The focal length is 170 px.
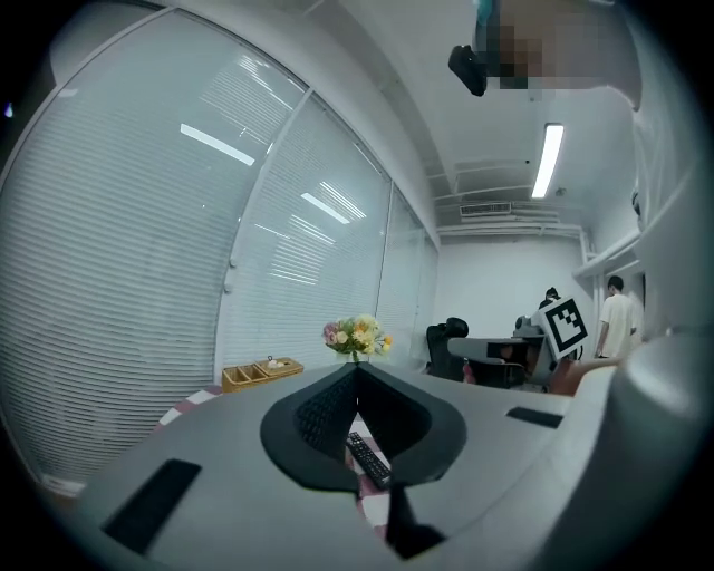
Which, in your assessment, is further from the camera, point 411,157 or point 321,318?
point 411,157

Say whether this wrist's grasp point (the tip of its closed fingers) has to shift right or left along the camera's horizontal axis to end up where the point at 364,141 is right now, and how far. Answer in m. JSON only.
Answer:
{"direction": "right", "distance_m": 0.055}

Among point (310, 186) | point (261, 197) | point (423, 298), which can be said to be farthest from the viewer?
point (423, 298)

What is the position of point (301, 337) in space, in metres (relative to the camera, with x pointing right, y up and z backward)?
(-0.279, -0.275, -0.817)

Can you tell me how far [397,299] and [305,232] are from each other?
3.945 ft

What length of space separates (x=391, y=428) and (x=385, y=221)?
1534mm

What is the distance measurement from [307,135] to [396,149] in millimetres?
1299

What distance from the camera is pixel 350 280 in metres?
1.108

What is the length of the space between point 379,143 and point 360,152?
38.5 centimetres

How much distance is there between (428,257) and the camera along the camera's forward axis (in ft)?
8.734

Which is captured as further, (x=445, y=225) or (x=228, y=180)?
(x=445, y=225)

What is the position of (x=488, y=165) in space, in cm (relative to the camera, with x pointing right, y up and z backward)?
(204.4, 183.7, -189.6)

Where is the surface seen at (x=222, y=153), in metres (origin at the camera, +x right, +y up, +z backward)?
(-0.519, 0.507, -0.451)

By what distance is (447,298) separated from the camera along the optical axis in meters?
3.083

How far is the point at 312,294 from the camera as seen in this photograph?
2.848 feet

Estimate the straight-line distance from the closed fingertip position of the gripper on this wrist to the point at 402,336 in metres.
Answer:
1.929

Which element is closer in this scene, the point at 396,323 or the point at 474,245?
the point at 396,323

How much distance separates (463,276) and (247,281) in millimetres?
3510

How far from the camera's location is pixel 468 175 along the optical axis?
2.243 meters

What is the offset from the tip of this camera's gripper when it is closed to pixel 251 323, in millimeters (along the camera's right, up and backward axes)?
(-438, -113, -508)

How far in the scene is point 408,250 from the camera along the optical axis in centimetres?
190.4

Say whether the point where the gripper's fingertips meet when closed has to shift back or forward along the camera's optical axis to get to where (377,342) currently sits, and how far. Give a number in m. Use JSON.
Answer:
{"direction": "forward", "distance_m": 0.490}

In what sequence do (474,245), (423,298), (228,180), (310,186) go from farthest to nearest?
(474,245) → (423,298) → (310,186) → (228,180)

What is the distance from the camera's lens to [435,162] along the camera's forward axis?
227.2 cm

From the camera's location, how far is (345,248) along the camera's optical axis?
3.441 ft

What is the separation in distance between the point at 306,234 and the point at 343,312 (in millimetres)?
527

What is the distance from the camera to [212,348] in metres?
0.497
